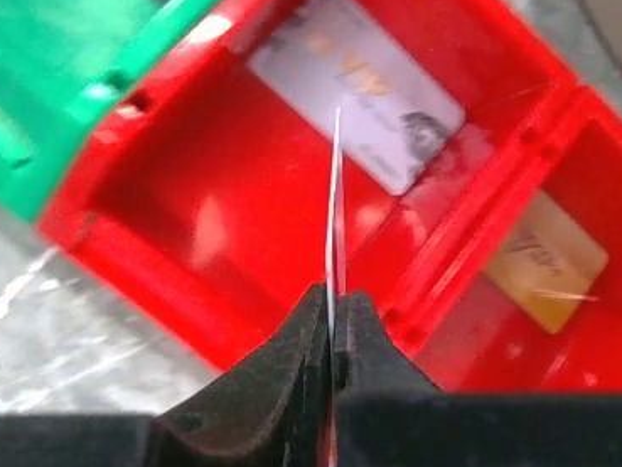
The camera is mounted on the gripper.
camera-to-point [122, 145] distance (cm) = 21.7
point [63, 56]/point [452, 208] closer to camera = point [452, 208]
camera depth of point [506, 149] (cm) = 24.6
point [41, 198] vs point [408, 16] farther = point [408, 16]
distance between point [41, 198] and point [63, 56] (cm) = 7.6
